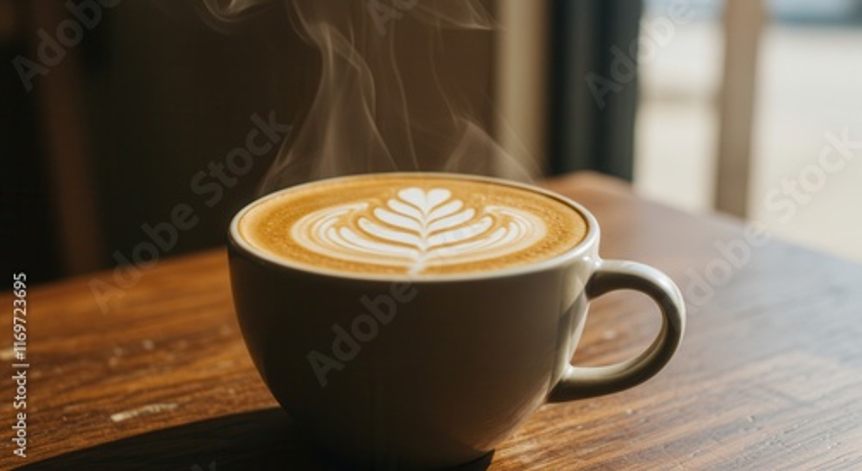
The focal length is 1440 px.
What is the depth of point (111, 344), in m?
0.496
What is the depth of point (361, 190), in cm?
45.1
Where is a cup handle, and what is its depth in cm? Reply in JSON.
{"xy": [645, 359], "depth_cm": 40.1}
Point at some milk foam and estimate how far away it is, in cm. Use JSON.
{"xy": [411, 225], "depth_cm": 41.7}
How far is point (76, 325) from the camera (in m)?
0.514
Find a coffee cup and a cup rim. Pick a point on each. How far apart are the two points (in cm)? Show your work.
Coffee cup: pixel (426, 311), depth ≈ 36.5 cm
Cup rim: pixel (421, 278), depth ≈ 36.3 cm
Difference in the image plane ≈ 0.8 cm
Depth difference = 36.5 - 36.3 = 0.2 cm
Distance = √(difference in the image plane² + depth difference²) = √(0.8² + 0.2²) = 0.8 cm
